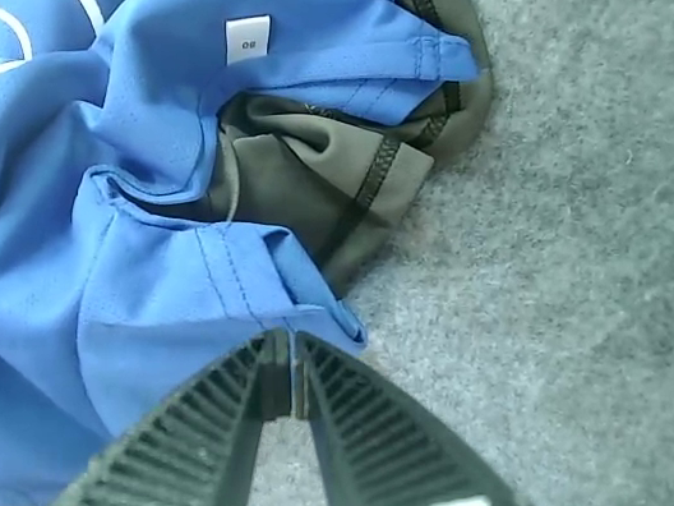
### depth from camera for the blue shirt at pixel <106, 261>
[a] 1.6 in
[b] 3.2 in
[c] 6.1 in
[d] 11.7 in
c

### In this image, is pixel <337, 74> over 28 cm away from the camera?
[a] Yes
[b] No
b

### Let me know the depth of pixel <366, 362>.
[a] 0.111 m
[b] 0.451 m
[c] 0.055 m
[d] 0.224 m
d

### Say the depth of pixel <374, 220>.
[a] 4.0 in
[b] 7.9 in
b

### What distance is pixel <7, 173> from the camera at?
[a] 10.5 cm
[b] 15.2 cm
b

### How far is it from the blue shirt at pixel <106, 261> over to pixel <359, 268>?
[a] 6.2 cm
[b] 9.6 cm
b

